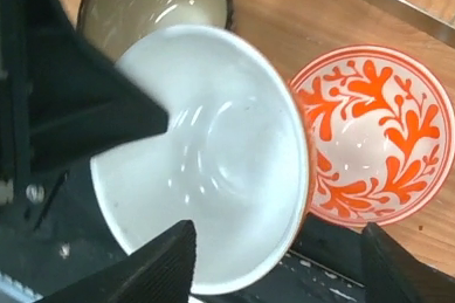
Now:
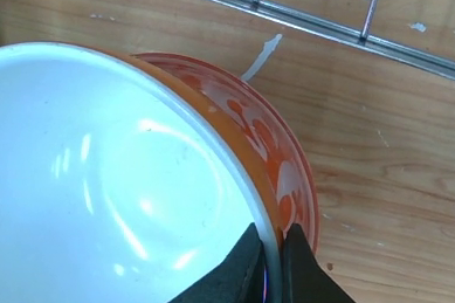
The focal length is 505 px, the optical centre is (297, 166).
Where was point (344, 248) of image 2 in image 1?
[434, 216]
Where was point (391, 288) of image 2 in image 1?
out of view
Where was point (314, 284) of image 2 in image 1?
on the gripper
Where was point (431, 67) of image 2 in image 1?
out of view
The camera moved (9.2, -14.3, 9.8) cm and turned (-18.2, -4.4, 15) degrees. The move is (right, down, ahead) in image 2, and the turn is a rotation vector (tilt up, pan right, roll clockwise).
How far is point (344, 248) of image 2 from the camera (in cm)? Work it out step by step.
In image 1: (434, 216)
Lens distortion: small
Without the rotation = (434, 216) rotated by (18.2, 4.4, -15) degrees = (469, 9)
Disparity in y = 9 − 248 = -239 px
Pixels from centre = 9 − 166 = -157 px
Depth = (focal length × move down − pixels from centre × move ahead) / disparity = (505 × (-14.3) − (-157) × 9.8) / (-239) = (-7221.5 − (-1538.6)) / (-239) = -5682.9 / (-239) = 23.8 cm
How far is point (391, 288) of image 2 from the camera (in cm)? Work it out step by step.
In image 1: out of view, so can't triangulate
Depth ≈ 23.8 cm
